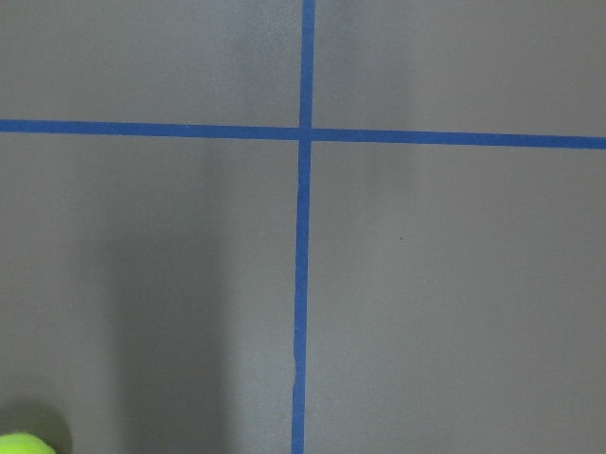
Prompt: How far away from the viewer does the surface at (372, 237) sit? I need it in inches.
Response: About 14.4in.

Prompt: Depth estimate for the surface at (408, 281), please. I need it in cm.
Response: Looks like 36.8cm.

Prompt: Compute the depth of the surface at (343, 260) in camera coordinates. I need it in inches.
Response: About 14.4in.

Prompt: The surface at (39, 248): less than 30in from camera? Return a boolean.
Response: True

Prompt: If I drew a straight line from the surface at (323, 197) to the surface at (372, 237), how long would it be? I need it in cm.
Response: About 5.4cm apart.

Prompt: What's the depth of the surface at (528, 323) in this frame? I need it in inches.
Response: That's 14.7in.

